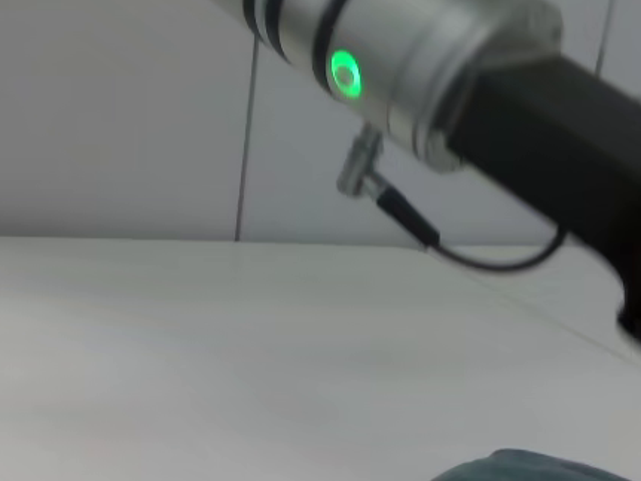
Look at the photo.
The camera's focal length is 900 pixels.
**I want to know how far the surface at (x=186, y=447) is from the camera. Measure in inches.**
It's about 17.3 in away.

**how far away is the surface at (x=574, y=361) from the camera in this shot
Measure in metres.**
It's about 0.636 m away.

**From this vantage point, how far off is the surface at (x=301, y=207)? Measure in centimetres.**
It's roughly 84.7 cm from the lens.

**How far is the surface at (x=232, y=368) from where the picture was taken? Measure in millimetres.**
Approximately 541 mm.

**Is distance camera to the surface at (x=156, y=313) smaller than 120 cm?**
yes

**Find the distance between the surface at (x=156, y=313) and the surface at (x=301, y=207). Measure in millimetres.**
It comes to 257 mm.

